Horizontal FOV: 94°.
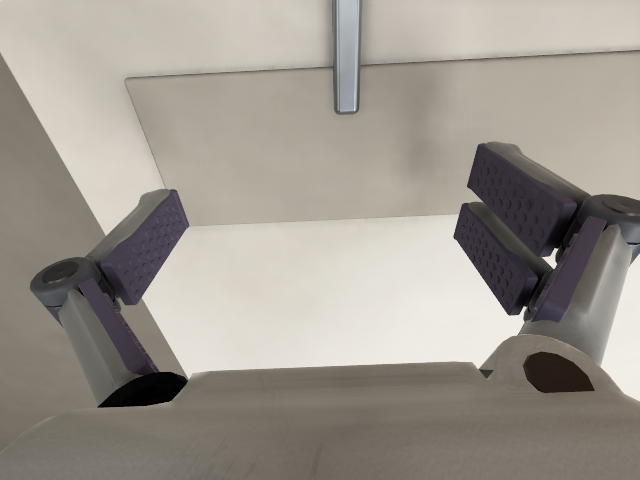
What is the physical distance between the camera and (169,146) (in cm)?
15.1

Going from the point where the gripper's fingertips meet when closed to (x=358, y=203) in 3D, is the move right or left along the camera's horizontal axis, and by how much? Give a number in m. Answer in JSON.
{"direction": "right", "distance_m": 0.021}

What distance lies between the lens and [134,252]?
0.317 ft

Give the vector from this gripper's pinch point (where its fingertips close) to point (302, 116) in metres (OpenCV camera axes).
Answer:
(-0.010, -0.042, 0.014)

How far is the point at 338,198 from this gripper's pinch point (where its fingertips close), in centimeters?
4.2

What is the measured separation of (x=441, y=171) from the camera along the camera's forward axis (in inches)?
6.34

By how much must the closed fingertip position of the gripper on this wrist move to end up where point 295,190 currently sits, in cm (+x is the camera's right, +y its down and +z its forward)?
(-1.5, -1.1, 3.7)

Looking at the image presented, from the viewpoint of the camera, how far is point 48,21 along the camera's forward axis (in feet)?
0.403

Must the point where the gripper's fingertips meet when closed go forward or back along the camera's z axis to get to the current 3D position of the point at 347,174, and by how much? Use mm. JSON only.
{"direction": "forward", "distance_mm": 32}

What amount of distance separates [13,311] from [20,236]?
19.92 inches

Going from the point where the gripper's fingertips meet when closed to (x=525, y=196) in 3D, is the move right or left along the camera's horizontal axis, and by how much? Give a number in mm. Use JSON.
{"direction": "right", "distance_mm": 61}

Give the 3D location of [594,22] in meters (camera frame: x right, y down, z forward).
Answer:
(0.115, -0.091, 0.126)

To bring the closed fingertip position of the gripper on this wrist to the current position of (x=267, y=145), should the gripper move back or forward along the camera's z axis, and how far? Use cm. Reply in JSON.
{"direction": "forward", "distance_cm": 2.2}

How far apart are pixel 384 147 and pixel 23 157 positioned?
1.277 m

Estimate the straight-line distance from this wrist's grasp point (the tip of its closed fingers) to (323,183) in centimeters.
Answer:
3.8

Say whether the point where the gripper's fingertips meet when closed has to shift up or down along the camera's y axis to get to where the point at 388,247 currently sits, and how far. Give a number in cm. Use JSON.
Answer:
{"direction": "down", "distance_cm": 2.2}

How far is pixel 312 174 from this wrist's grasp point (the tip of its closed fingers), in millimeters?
37

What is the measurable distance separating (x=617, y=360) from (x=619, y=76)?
272 mm

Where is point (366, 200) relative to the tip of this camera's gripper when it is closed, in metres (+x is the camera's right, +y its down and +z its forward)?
(0.025, -0.006, 0.041)

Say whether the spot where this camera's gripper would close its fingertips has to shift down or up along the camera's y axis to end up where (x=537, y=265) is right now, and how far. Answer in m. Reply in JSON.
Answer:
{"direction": "down", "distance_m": 0.025}
